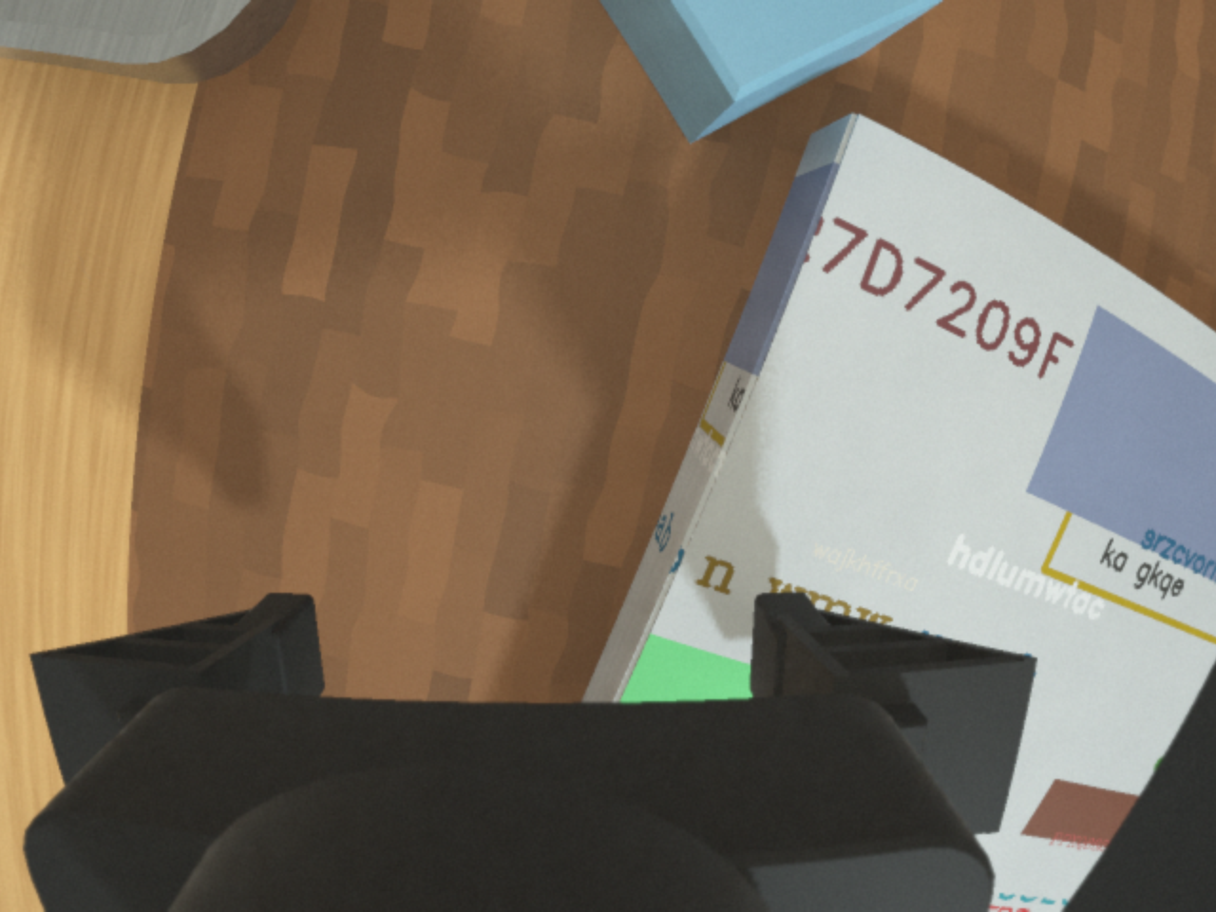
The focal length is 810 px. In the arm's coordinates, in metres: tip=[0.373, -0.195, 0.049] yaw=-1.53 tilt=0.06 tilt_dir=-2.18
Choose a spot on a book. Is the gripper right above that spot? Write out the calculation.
Book: pixel (971, 479)
Spot straight below the gripper: (534, 586)
Gap right in the picture: about 0.084 m
Gap up in the picture: about 0.027 m
Picture right, in the arm's axes = (cos(yaw), sin(yaw)) = (cos(-1.53), sin(-1.53)) = (0.041, -0.999)
Picture up, in the arm's axes = (-sin(yaw), cos(yaw)) = (0.999, 0.041)
Move = gap right * picture right + gap up * picture up = 0.084 * (0.041, -0.999) + 0.027 * (0.999, 0.041) = (0.030, -0.083) m
Goal = tip + move = (0.373, -0.195) + (0.030, -0.083) = (0.403, -0.278) m
Length of the move = sqrt(0.030^2 + (-0.083)^2) = 0.088 m
Lined up (within 0.02 m)? 0.088 >= 0.02, so no
